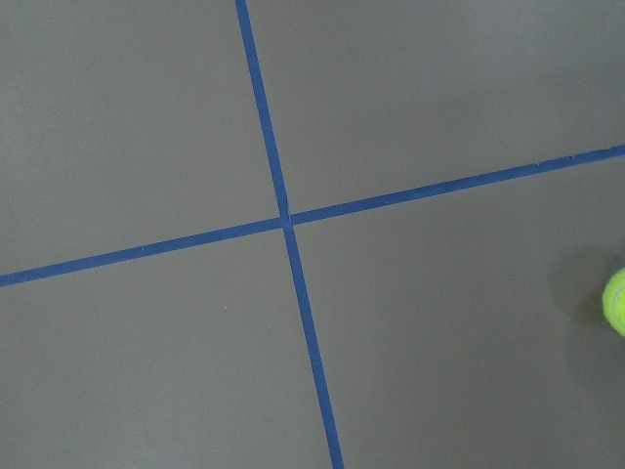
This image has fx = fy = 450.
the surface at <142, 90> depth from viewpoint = 41.4 cm
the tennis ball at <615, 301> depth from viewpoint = 37.8 cm
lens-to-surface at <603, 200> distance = 41.5 cm
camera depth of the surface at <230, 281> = 41.2 cm
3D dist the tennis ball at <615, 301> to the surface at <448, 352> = 14.4 cm
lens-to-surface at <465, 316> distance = 41.3 cm
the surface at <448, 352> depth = 41.2 cm
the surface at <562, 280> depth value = 41.4 cm
